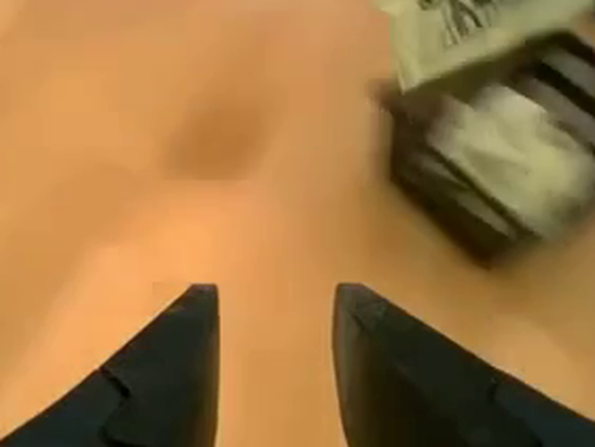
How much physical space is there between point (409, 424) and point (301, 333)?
25.5cm

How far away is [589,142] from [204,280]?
23.5 centimetres

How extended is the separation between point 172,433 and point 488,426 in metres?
0.029

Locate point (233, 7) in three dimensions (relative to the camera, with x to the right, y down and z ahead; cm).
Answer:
(-4.6, -15.4, 48.2)

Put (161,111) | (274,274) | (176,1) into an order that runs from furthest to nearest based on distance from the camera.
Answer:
(176,1)
(161,111)
(274,274)

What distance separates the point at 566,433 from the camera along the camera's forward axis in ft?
0.217

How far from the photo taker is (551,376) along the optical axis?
347 mm

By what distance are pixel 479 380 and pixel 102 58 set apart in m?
0.392

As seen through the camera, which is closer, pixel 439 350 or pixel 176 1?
pixel 439 350

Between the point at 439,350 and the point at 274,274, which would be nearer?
the point at 439,350

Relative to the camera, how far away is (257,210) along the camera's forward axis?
0.371m

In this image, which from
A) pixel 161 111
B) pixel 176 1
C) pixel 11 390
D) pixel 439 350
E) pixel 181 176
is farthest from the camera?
pixel 176 1

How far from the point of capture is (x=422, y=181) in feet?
1.237

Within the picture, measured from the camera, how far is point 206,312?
0.091 metres

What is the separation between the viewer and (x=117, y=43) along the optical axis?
0.434 m

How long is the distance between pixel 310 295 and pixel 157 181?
0.104 metres

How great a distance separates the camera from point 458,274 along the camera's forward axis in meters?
0.374

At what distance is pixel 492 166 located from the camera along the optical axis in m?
0.373

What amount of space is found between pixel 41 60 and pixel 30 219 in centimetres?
12.7

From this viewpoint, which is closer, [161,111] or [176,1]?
[161,111]

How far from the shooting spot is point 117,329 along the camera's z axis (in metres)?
0.309

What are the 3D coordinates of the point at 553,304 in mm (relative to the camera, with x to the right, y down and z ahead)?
(128, 40, 374)

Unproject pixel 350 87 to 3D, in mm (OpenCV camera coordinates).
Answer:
(32, -88, 450)
